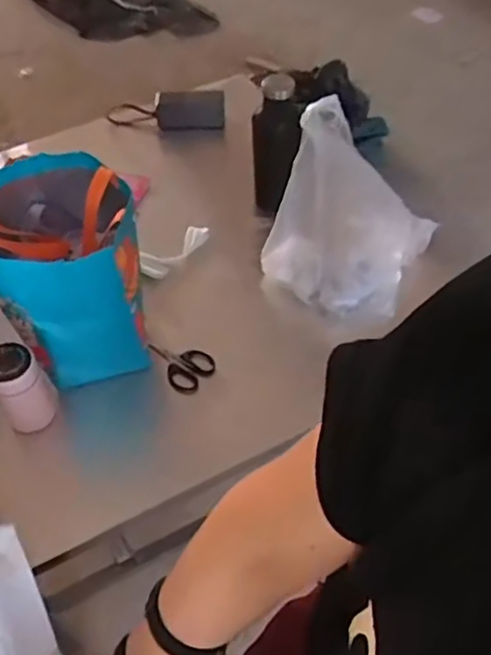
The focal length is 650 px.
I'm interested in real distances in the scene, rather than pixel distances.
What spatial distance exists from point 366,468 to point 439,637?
8.2 centimetres

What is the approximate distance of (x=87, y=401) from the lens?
0.971 meters

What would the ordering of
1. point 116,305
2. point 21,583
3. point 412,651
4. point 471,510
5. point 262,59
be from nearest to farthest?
point 471,510 < point 412,651 < point 21,583 < point 116,305 < point 262,59

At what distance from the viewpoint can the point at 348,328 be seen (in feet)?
3.222

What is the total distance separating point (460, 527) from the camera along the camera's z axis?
11.18 inches

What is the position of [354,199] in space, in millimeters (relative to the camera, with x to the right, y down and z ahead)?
(165, -195, 1006)

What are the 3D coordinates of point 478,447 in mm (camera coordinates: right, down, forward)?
(96, 50, 272)

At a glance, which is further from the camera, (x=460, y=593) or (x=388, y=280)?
(x=388, y=280)

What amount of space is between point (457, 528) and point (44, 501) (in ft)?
2.798

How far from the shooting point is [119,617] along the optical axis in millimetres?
1086

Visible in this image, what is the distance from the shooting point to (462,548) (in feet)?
0.934

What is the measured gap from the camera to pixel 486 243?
1749 millimetres

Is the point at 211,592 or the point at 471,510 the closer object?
the point at 471,510

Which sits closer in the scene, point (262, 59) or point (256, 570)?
point (256, 570)

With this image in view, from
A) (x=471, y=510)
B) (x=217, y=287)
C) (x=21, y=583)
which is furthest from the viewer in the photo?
(x=217, y=287)

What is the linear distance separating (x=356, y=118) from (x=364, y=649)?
1.763 metres

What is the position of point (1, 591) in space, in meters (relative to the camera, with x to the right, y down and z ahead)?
(-0.263, 0.284, 0.682)

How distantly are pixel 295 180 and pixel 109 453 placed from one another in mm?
503

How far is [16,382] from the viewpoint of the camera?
30.32 inches

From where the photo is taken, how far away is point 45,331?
82.0cm

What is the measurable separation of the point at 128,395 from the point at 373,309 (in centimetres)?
38.7

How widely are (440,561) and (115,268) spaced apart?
54.1cm

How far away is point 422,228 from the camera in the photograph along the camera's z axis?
1.005 meters
